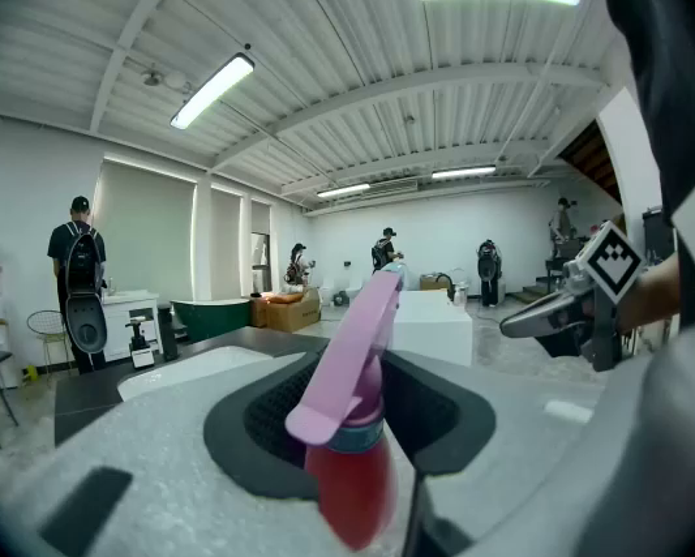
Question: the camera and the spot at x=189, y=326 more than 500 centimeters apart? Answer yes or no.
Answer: No.

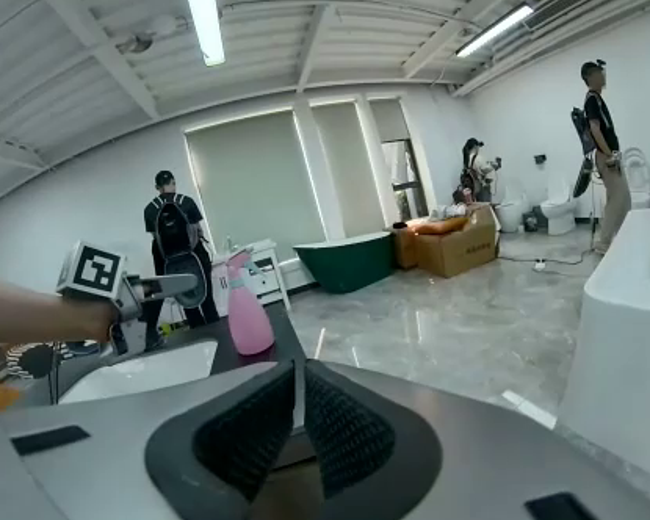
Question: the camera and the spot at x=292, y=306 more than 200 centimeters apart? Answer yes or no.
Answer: Yes.

